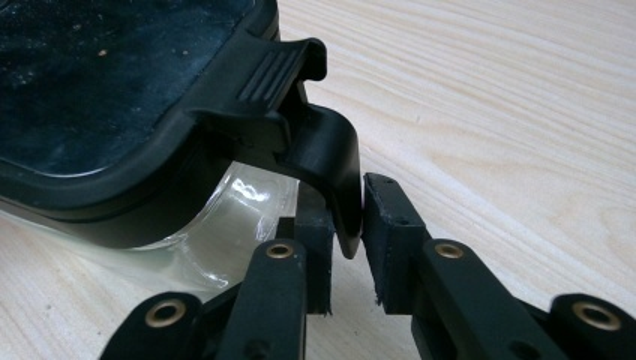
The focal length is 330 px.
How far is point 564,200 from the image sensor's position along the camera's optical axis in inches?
5.76

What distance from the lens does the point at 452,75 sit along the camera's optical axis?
0.192 metres

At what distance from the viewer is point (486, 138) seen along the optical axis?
16.6 cm

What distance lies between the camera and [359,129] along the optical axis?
0.563 ft

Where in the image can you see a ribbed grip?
[263,74]

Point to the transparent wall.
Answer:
(225, 218)

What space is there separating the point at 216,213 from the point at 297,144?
0.279ft

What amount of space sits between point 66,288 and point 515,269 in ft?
0.596

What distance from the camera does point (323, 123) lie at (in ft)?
0.256

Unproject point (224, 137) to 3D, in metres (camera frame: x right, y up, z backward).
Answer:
(-0.024, 0.011, -0.082)

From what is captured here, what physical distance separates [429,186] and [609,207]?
7.9 cm

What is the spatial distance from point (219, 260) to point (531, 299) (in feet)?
0.407

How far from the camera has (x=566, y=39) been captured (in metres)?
0.207

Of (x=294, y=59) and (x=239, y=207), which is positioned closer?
(x=294, y=59)

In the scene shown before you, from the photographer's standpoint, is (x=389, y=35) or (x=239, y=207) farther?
(x=389, y=35)

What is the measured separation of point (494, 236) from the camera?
0.138m

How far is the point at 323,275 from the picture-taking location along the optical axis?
0.075 m

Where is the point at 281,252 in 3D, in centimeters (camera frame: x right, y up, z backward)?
(-0.8, -1.6, -7.2)
